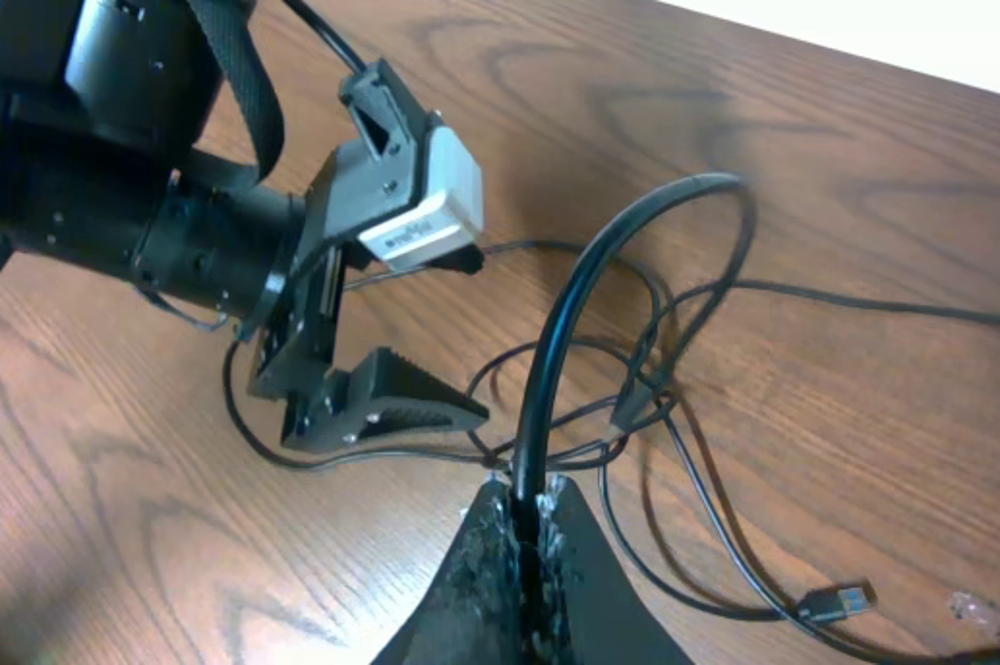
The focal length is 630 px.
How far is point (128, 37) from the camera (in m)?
0.186
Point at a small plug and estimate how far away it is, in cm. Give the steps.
Pixel: (828, 606)
Opposite edges: (797, 609), (874, 601)
Span in the image = sqrt((874 - 797)**2 + (609 - 601)**2) = 77 px
Actual span ~ 3.9 cm
Depth = focal length * actual span / span in the image = 630 * 3.9 / 77 = 31.9 cm
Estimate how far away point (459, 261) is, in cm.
34.8
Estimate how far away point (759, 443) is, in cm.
37.9
